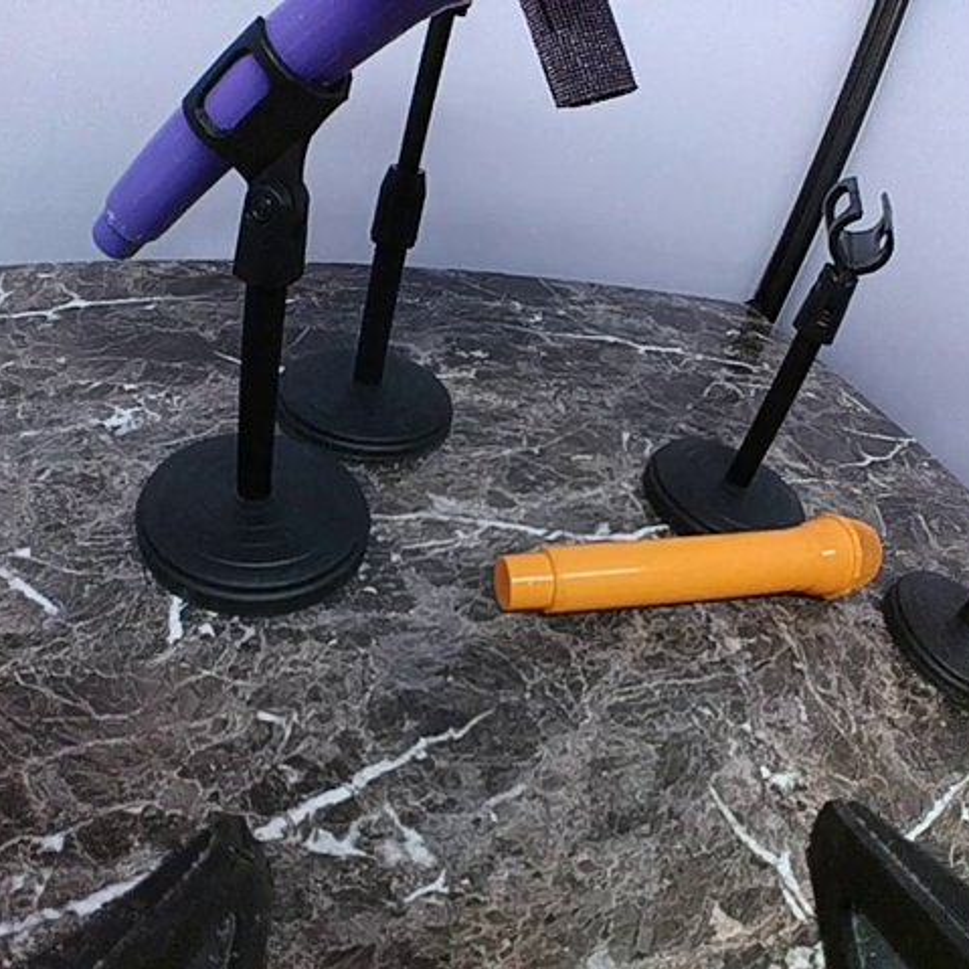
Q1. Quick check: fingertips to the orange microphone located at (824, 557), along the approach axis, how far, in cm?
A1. 25.1 cm

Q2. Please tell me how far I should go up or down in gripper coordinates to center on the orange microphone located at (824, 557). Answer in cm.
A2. down by 9.3 cm

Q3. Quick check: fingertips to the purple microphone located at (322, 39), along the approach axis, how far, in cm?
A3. 14.8 cm

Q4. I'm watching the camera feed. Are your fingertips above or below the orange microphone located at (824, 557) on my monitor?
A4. below

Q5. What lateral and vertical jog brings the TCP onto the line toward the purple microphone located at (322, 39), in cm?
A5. left by 6.4 cm and up by 14.0 cm

